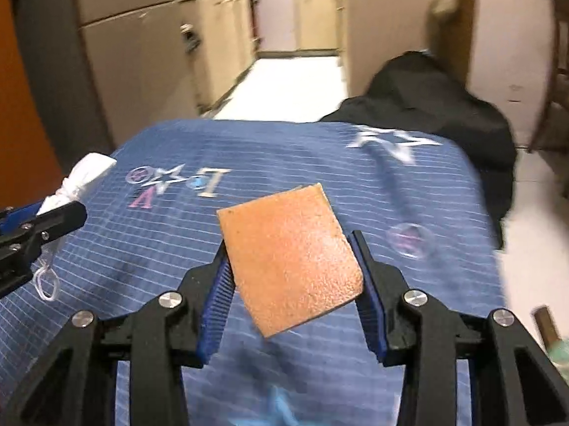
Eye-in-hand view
<question>Find the distance between the orange sponge at pixel 295,267 and the camera. Round it.</question>
<answer>9 centimeters</answer>
<question>Could you tell me the width of the orange sponge at pixel 295,267? Round it.</question>
<answer>4 centimeters</answer>
<question>Estimate the distance from the camera to the blue grid-patterned cloth at pixel 300,405. Round it.</question>
<answer>17 centimeters</answer>
